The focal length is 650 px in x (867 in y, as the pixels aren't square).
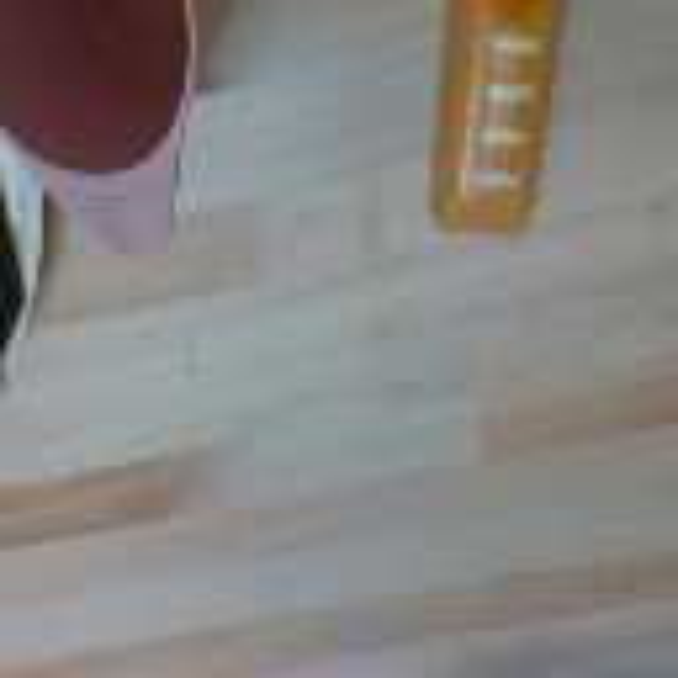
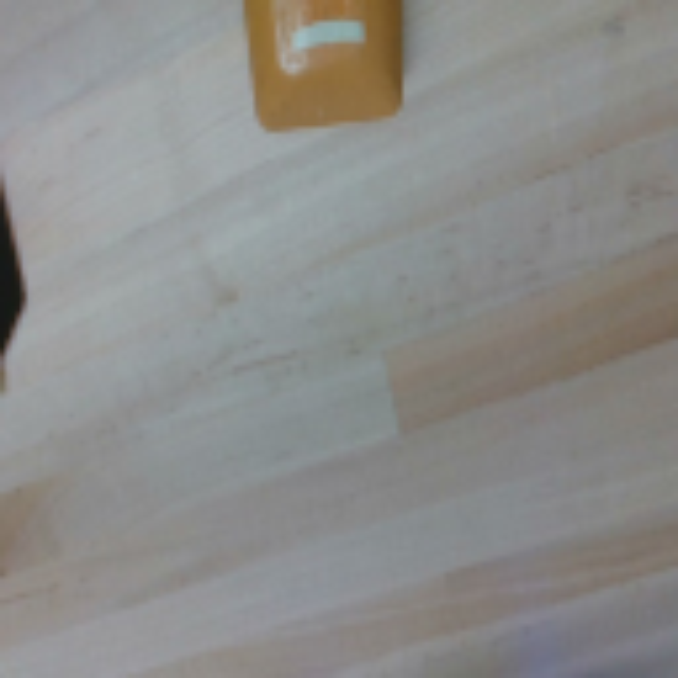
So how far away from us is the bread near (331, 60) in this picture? roughly 18.7 cm
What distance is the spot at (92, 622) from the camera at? roughly 32.7 cm
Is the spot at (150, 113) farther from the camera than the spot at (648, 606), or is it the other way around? the spot at (648, 606)
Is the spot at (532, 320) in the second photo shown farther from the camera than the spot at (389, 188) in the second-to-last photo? no
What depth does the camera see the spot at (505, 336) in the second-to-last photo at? roughly 36.8 cm
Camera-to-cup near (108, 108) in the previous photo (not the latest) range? roughly 27.3 cm
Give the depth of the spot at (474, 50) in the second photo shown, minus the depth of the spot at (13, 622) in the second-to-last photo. -22.7 cm
